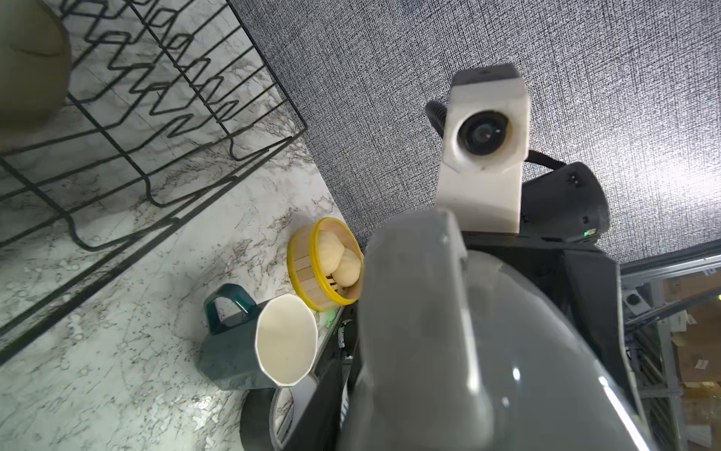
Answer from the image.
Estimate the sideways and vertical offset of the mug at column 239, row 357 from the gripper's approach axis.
Left by 12.1 centimeters / down by 11.5 centimeters
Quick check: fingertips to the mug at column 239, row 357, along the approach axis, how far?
10.0 centimeters
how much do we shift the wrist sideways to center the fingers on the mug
Left by 12.1 centimeters
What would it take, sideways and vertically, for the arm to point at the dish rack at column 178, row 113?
Left by 26.4 centimeters / up by 6.8 centimeters
